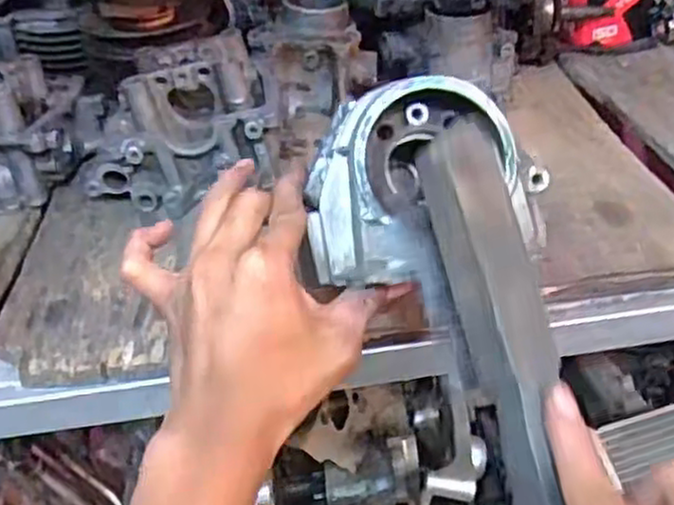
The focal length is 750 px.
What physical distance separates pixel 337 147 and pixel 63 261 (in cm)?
26.4

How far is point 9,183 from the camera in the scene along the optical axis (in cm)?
60.8

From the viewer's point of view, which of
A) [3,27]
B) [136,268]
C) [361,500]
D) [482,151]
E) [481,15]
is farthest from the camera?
[361,500]

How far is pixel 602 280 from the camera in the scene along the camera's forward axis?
0.49 m

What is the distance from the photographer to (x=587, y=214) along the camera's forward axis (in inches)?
21.72

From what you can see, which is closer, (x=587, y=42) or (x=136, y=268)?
(x=136, y=268)

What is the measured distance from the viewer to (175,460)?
335 millimetres

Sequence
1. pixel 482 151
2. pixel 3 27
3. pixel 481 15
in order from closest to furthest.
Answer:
pixel 482 151 → pixel 481 15 → pixel 3 27

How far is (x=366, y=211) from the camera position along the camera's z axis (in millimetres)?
383

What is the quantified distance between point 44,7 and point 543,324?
656mm

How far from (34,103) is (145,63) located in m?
0.09

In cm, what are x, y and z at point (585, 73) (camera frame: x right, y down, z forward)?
(26.5, -19.1, 78.7)

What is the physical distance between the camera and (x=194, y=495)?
319 millimetres

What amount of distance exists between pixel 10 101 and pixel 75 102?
0.07 m

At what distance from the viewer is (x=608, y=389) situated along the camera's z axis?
916mm

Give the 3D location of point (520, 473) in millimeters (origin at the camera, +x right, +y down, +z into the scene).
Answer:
(75, 90, 300)

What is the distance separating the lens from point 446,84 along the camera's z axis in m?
0.39

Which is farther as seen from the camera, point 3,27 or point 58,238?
point 3,27

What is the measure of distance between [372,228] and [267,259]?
6.2 cm

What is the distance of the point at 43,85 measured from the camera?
0.62 metres

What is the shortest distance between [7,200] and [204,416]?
1.147 ft

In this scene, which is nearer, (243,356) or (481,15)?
(243,356)

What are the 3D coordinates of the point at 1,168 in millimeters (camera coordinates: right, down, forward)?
(-264, -66, 605)
